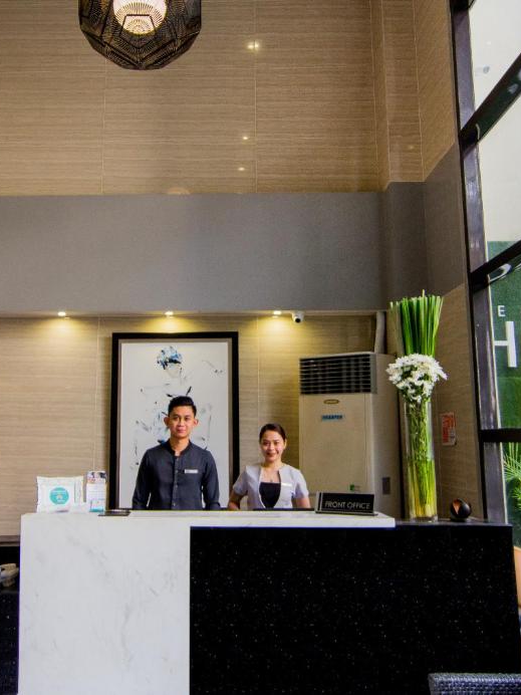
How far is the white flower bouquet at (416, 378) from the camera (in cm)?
272.7
